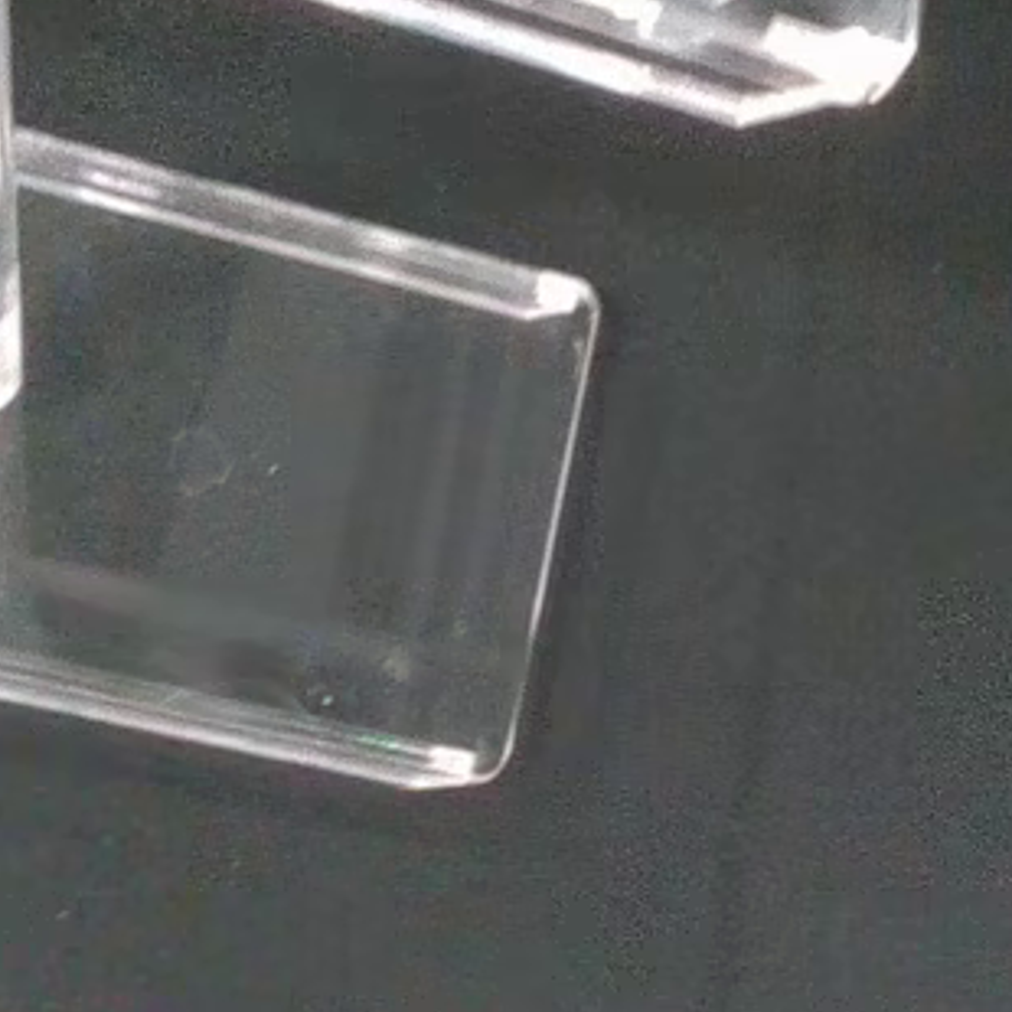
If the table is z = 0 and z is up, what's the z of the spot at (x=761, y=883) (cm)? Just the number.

0.0

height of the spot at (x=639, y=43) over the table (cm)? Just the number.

18.6

